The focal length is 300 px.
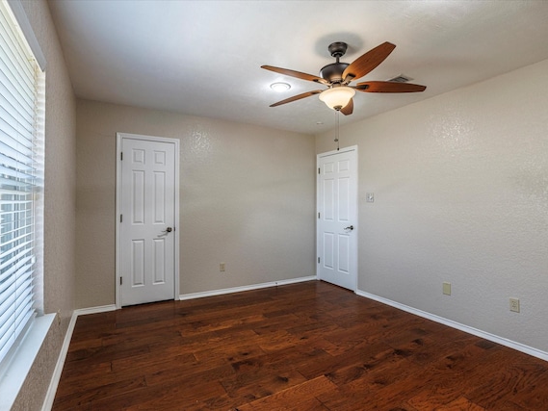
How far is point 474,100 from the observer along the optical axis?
9.52 feet

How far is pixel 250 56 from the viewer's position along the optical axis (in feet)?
8.16

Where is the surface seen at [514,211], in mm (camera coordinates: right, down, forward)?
(2137, 52, 2612)

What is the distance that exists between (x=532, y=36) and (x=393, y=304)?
2.98 meters

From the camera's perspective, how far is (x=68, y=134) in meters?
2.98

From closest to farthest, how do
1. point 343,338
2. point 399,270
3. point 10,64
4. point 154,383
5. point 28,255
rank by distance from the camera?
1. point 10,64
2. point 28,255
3. point 154,383
4. point 343,338
5. point 399,270

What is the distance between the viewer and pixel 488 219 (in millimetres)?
2802

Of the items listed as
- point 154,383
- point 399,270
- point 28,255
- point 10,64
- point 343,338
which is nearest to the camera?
point 10,64

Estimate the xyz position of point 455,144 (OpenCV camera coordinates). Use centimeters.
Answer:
(189, -63, 309)

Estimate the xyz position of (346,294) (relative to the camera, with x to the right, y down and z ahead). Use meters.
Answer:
(1.03, 1.26, 4.29)

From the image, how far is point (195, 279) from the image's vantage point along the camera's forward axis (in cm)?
421

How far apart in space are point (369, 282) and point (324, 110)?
2375 mm

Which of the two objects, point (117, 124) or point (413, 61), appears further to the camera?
point (117, 124)

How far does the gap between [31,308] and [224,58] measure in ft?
7.17

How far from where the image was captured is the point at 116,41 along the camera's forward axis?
2330 mm

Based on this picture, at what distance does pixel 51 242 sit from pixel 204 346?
150 centimetres

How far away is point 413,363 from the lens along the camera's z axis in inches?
94.2

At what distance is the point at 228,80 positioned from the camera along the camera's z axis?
2964 mm

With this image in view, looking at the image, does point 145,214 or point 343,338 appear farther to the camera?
point 145,214

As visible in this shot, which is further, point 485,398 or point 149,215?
point 149,215

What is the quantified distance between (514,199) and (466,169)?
52 cm

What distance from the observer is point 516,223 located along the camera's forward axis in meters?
2.60

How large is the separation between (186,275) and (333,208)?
2387mm
